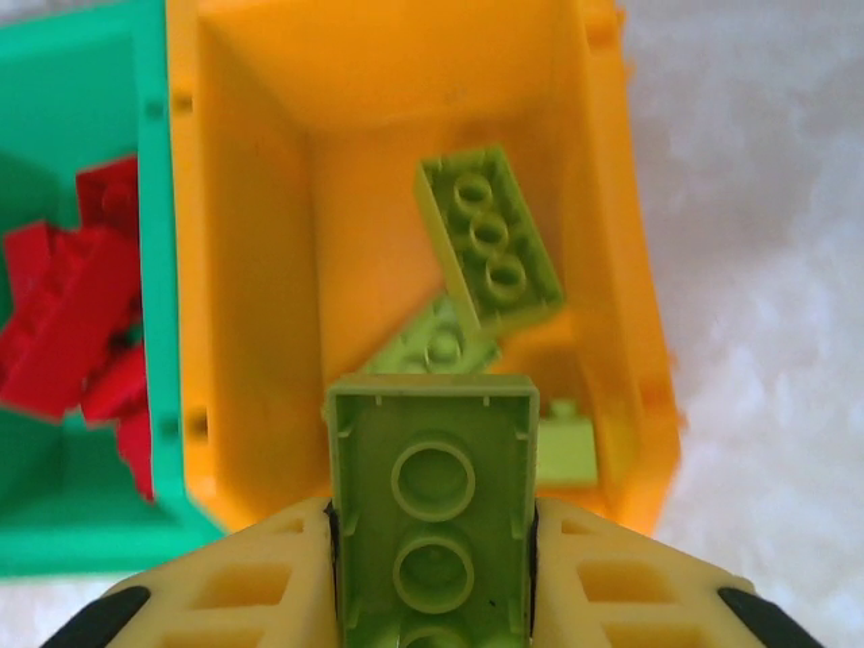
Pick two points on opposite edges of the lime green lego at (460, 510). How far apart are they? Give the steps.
True size ≈ 2.9 cm
Edge pixels: (336, 510), (532, 510)
Apparent size = 532 - 336 = 196 px
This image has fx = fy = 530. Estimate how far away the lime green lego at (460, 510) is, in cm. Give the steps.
Distance = focal length × true size / apparent size = 530 × 2.9 / 196 = 7.8 cm
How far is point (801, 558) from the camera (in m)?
0.183
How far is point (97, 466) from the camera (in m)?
0.227
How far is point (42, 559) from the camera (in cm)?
18.6
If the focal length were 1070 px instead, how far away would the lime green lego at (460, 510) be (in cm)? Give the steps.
Distance = focal length × true size / apparent size = 1070 × 2.9 / 196 = 15.8 cm
